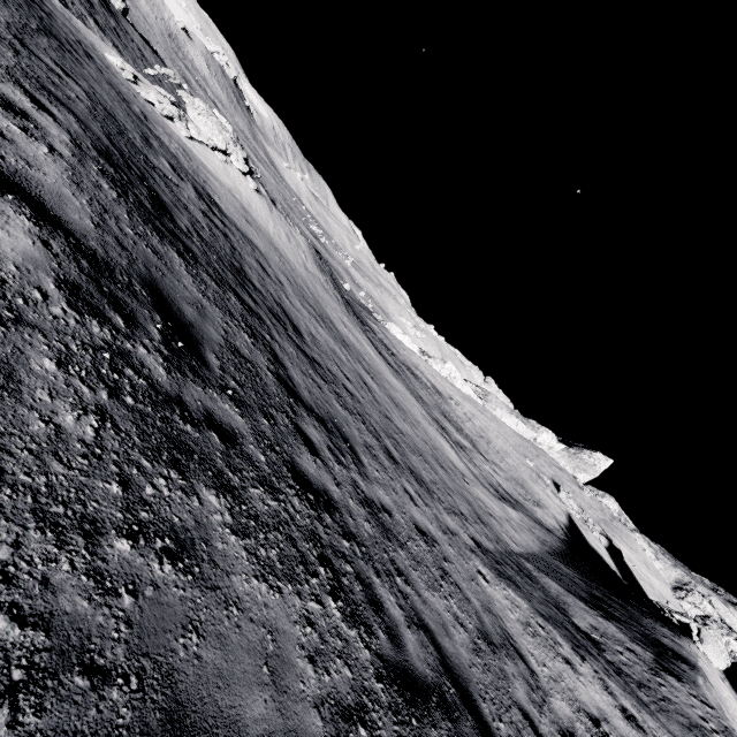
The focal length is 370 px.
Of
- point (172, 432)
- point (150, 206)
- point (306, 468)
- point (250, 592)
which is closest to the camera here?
point (250, 592)

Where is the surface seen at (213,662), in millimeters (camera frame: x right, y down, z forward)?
(-852, 1619, 2027)

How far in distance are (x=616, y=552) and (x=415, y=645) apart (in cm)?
3603

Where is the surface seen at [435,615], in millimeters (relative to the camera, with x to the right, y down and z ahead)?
(1019, 3736, 5574)

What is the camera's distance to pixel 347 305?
2219 cm

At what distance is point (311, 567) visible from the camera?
11.3 feet

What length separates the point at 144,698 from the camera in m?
1.64

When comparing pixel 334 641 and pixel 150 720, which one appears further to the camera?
pixel 334 641

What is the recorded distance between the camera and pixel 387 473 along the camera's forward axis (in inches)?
324

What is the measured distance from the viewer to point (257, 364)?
18.5 feet

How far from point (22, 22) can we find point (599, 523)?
46125 mm

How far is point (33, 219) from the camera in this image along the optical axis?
3090 mm

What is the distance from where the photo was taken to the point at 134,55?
42.1m

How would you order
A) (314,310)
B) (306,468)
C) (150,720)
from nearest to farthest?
(150,720)
(306,468)
(314,310)

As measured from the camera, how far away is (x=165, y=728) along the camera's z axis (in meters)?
1.64

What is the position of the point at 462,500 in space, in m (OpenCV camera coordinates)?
(3.30, 4.63, 12.95)

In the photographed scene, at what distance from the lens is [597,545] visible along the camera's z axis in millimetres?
29969

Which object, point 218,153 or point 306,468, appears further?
point 218,153

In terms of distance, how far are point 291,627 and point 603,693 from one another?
10.9m

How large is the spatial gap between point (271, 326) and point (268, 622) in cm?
599

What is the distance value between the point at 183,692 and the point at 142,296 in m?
3.45

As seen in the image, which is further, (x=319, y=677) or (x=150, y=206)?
(x=150, y=206)

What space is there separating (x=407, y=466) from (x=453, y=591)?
3644 mm
